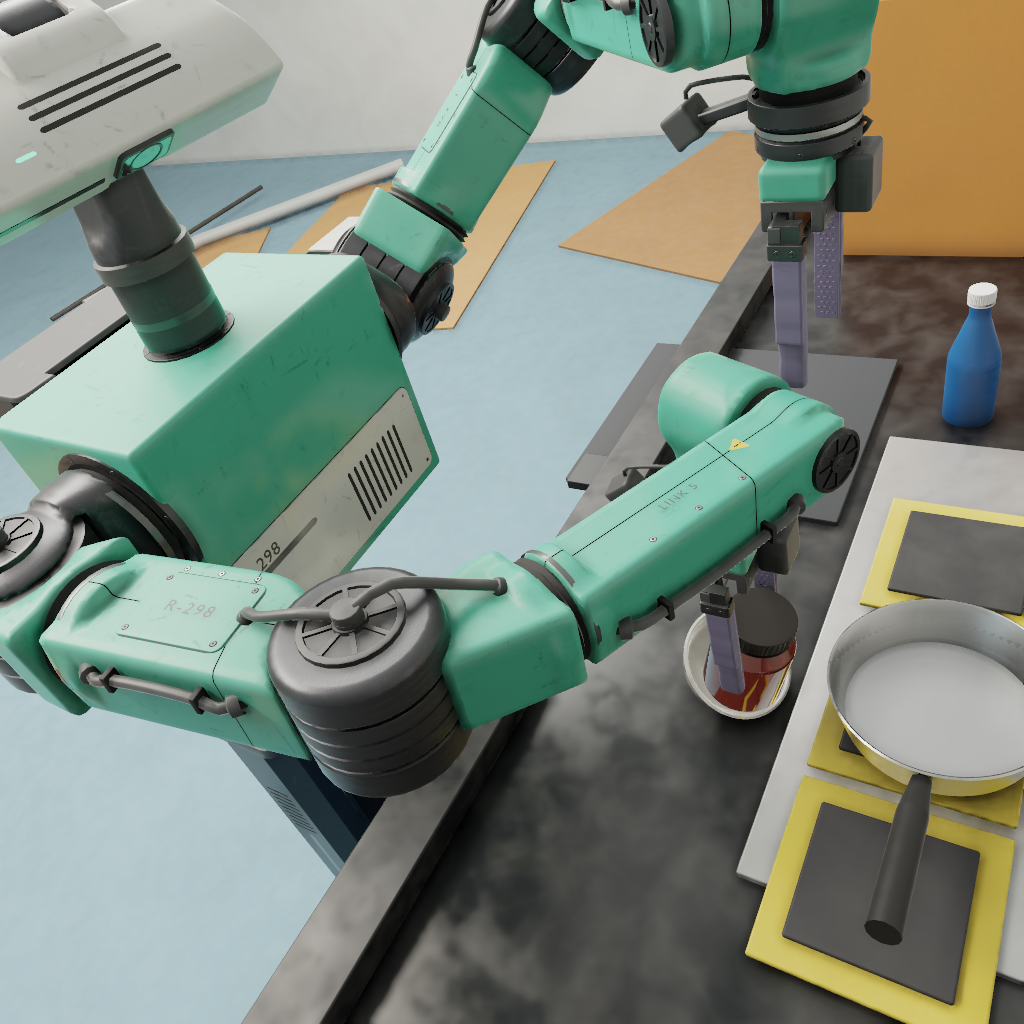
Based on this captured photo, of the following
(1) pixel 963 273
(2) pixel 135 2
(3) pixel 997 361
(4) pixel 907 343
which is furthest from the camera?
(1) pixel 963 273

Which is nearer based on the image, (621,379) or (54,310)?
(621,379)

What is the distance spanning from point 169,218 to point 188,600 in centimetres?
26.6

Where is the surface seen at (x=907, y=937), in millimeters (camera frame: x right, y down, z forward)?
(268, 289, 585)

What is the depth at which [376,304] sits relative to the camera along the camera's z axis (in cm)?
68.5

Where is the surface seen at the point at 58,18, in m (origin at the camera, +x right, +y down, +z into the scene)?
(-0.253, -0.276, 0.482)

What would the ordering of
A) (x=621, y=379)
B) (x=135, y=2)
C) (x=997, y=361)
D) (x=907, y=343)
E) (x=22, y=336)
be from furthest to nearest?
(x=22, y=336) > (x=621, y=379) > (x=907, y=343) > (x=997, y=361) > (x=135, y=2)

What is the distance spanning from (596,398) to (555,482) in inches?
16.33

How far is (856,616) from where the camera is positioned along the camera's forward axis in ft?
2.623

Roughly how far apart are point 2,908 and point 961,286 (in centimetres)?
223.0

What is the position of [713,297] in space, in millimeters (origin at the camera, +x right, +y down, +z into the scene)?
(289, -307, 1236)

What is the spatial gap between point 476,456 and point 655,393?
1.662 meters

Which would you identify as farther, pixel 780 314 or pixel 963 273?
pixel 963 273

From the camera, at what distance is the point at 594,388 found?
285.3 cm

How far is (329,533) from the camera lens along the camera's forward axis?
68.1cm

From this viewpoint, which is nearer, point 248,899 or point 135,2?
point 135,2

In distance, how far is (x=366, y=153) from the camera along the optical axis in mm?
5356

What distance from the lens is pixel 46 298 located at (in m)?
4.813

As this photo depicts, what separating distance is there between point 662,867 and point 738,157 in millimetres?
3857

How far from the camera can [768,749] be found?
0.731 metres

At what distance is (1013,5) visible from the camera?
3.265 ft

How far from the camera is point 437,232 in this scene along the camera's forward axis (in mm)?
721

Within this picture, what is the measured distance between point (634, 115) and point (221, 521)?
4370 millimetres
